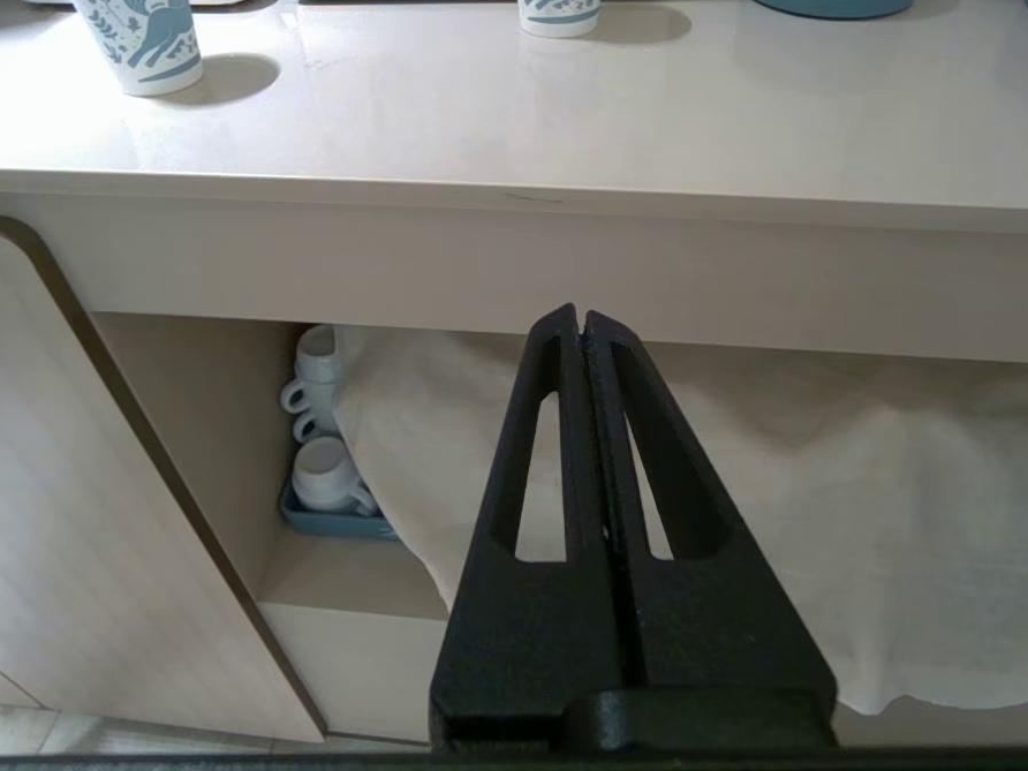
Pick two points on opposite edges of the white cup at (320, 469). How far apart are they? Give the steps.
True size ≈ 7.9 cm
Endpoints: (307, 444), (343, 512)
Size in the image = sqrt((343 - 307)^2 + (512 - 444)^2) = 77 px
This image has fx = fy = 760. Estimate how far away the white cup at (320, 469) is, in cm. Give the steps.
Depth = focal length * true size / size in the image = 760 * 7.9 / 77 = 78.0 cm
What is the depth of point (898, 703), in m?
0.74
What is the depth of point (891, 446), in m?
0.62
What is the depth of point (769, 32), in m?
0.49
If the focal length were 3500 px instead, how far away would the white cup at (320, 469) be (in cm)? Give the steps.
Depth = focal length * true size / size in the image = 3500 * 7.9 / 77 = 359.1 cm
